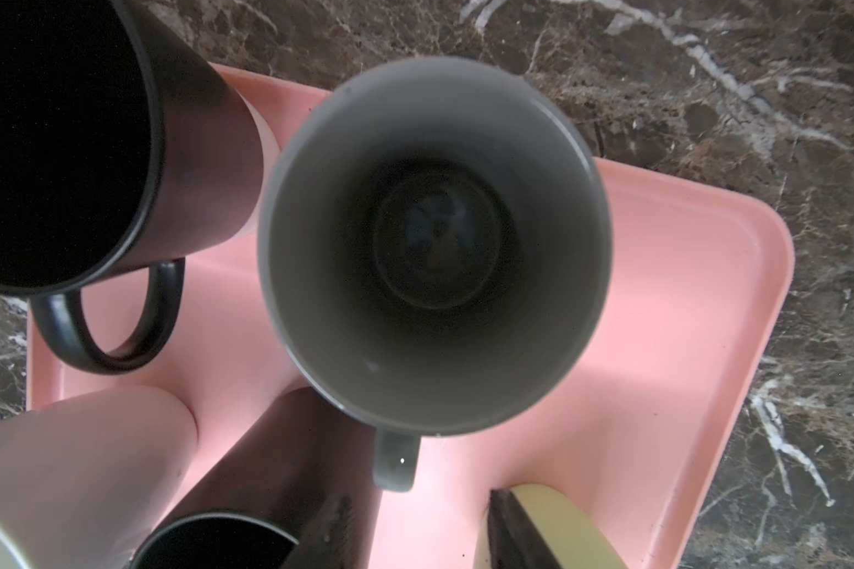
I need to move sideways to line up with the handle at (395,447), and the move is 6 mm left.
In the end effector frame, the vertical misalignment between the approach axis and the handle at (395,447) is 5 mm up.
